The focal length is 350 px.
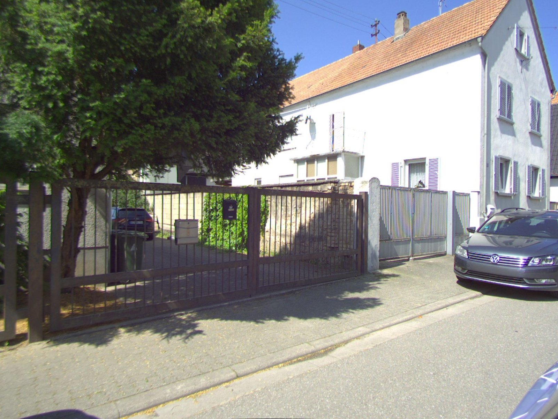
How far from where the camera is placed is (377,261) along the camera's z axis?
25.1ft

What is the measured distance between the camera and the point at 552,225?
680 cm

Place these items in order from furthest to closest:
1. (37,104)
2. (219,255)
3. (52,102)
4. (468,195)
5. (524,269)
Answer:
1. (468,195)
2. (219,255)
3. (524,269)
4. (37,104)
5. (52,102)

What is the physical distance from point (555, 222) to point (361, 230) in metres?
3.68

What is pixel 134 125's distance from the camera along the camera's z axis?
141 inches

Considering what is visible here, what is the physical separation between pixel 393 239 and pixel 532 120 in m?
10.0

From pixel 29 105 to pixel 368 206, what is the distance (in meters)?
6.04

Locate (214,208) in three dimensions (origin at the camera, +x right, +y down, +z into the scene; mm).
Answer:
(-2352, -31, 12551)

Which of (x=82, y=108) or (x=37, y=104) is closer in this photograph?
(x=82, y=108)

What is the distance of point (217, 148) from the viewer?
452 centimetres

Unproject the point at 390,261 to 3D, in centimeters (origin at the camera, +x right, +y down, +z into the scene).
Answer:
(285, 129, 896)

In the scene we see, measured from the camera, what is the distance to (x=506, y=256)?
622 cm

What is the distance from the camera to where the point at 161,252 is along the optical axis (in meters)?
10.4

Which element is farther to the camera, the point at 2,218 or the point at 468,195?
the point at 468,195

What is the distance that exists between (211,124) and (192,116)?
1.09ft

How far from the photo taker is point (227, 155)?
184 inches

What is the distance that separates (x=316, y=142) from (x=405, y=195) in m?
8.82

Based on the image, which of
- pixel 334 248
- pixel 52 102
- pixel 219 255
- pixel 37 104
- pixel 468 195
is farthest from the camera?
pixel 468 195

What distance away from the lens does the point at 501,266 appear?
605 centimetres

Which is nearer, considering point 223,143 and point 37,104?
point 37,104

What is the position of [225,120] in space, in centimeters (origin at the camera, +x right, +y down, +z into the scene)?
(-64, -102, 412)

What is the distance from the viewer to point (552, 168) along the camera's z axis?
15.5 metres

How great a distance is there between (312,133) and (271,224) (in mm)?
8479
